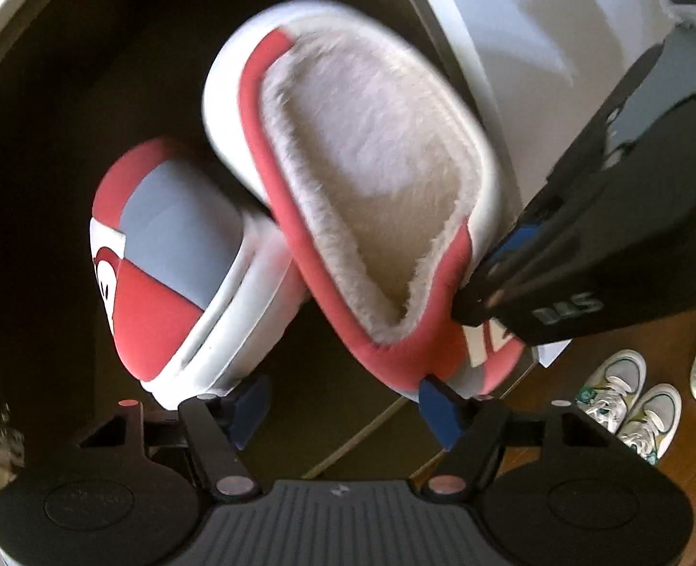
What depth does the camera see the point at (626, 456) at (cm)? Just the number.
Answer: 5.6
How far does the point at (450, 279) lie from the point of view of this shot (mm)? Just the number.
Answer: 141
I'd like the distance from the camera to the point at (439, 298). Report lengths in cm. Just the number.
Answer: 14.2
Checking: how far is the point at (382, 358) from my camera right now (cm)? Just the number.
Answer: 14.1
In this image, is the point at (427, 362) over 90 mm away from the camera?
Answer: yes
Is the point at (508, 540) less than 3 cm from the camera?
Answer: no
